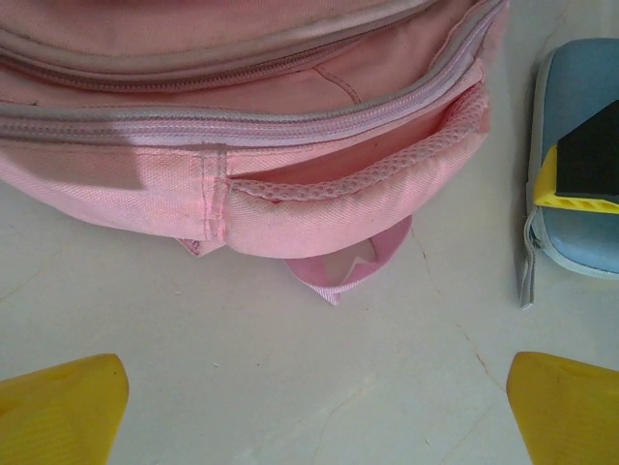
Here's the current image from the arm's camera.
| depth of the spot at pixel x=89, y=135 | 10.6 centimetres |
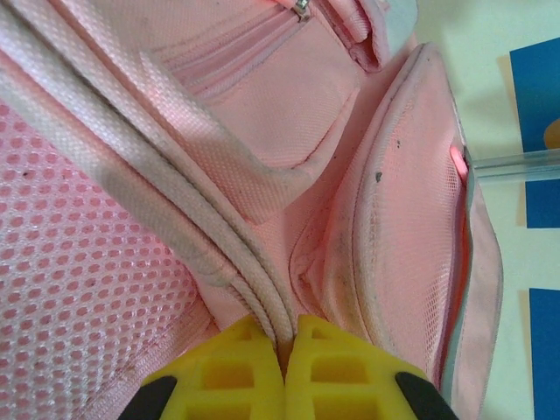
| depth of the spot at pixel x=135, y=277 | 8.6 centimetres |
